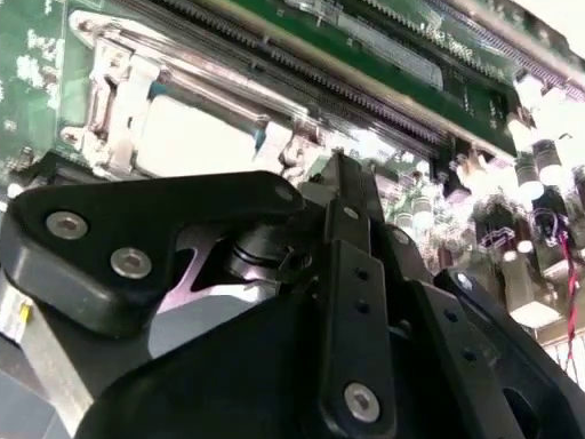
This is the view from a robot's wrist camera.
Input: Tell me the depth offset from pixel (582, 81) to pixel (581, 394).
Output: Around 34 millimetres.
Input: In this image, which is closer: pixel (19, 149) or pixel (70, 216)?
Output: Pixel (70, 216).
Input: So how far is pixel (40, 281) from pixel (70, 216)?
Output: Around 12 millimetres.
Input: Pixel (399, 97) closer than 250 millimetres to the lens? Answer yes or no.
Output: Yes.
Input: Checking: how far is pixel (40, 281) from my camera right now?
Output: Around 73 millimetres.
Input: How far is pixel (47, 312) from me, looking through this camera?
Output: Around 74 millimetres.
